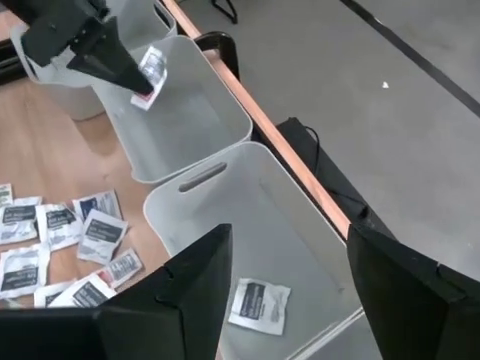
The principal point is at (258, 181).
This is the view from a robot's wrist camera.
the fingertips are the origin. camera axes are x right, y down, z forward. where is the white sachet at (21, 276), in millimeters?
-277, 86, 240
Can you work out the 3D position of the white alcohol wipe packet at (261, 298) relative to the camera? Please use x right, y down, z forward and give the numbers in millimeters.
-3, 123, 335
